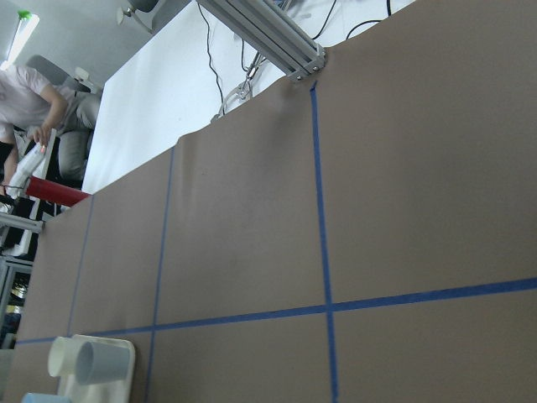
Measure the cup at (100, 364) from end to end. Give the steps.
Physical size ≈ 9.7 cm
Opposite edges: (77, 361), (127, 369)
Apparent size = √((127 - 77)² + (369 - 361)²) = 51 px
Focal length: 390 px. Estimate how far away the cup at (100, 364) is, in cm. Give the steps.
Distance from the camera = focal length × physical size / apparent size = 390 × 9.7 / 51 = 74.2 cm
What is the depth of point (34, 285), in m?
1.259
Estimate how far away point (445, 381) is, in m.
0.374
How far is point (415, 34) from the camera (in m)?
0.521
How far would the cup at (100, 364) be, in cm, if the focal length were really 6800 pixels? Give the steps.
Distance from the camera = focal length × physical size / apparent size = 6800 × 9.7 / 51 = 1293.3 cm
